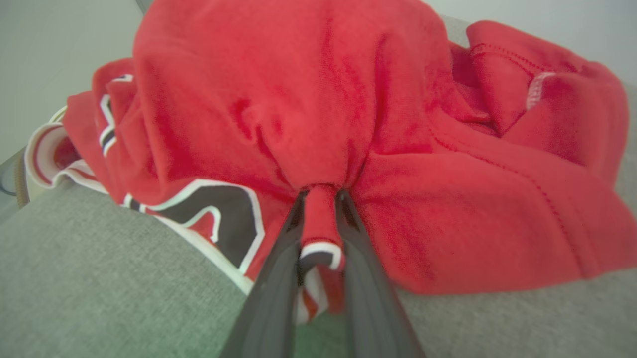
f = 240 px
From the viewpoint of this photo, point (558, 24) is 26.8 cm away.
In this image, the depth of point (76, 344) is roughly 7.3 cm.
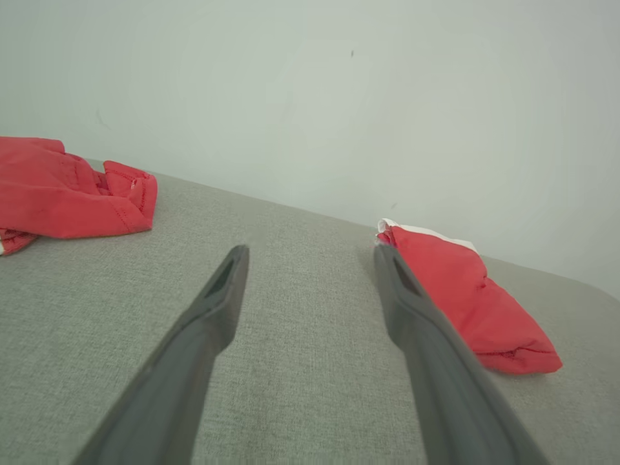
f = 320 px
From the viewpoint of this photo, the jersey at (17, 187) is 25.8 cm away.
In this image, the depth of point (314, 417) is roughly 19.7 cm.
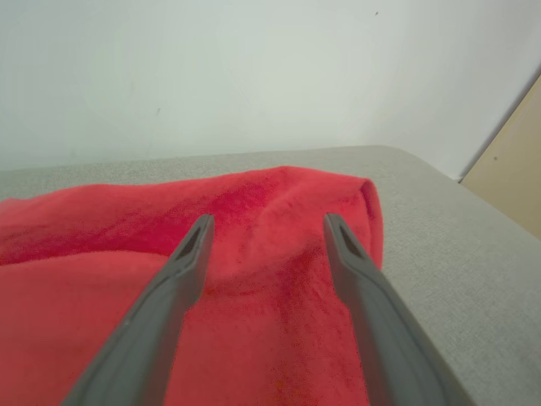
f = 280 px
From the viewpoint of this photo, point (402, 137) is 79.1 cm away.
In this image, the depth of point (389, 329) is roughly 6.5 cm.
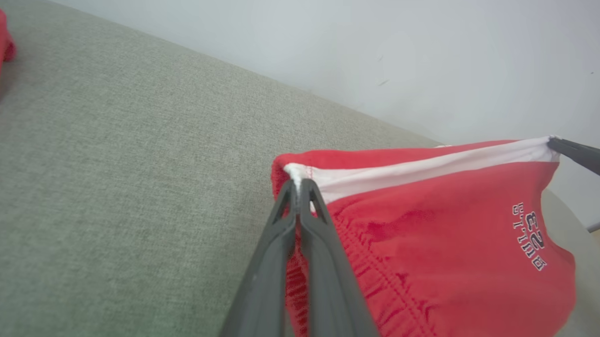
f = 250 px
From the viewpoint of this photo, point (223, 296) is 11.3 cm away.
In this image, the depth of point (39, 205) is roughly 10.6 cm.
